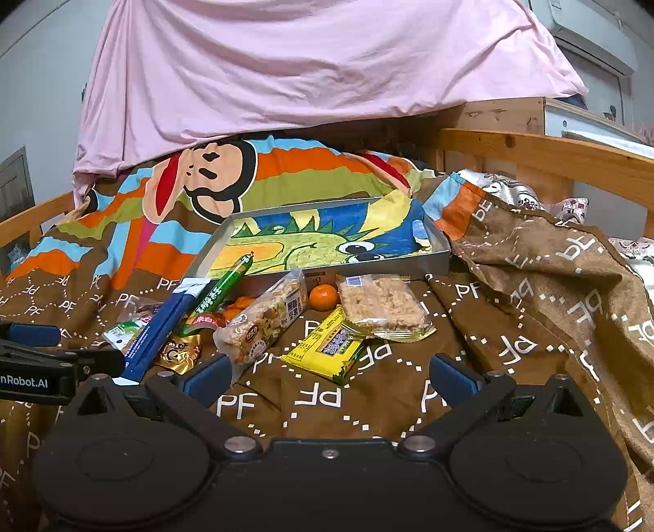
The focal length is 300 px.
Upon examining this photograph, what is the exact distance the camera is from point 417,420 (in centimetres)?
18.7

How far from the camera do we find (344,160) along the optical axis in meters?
0.651

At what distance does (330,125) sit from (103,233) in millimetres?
634

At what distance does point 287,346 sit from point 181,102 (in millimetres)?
846

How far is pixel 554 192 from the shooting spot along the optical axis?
33.9 centimetres

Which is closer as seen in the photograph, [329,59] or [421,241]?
[421,241]

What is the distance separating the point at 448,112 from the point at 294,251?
545mm

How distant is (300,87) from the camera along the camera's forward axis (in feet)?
2.121

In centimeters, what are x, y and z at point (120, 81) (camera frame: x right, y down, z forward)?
(-73.5, -69.9, 69.7)

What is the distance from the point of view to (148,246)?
1.492 ft

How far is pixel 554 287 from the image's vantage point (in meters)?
0.200

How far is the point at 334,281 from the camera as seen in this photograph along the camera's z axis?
14.31 inches

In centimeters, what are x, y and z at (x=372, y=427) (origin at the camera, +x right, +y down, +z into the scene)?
(2.7, 9.5, 18.1)

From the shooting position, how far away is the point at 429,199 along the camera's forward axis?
0.517 meters

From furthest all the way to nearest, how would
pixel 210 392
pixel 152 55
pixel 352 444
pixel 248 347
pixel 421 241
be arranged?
pixel 152 55 > pixel 421 241 > pixel 248 347 > pixel 210 392 > pixel 352 444

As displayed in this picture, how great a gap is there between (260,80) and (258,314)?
0.692 meters

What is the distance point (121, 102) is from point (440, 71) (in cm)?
99.0

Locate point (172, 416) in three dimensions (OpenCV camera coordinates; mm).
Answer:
(-41, 35, 66)

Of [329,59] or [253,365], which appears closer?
[253,365]

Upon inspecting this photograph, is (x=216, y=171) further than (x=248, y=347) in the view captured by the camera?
Yes

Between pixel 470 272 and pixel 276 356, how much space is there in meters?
0.224

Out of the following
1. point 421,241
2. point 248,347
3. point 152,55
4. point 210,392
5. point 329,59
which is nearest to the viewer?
point 210,392

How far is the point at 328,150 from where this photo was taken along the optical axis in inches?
26.34
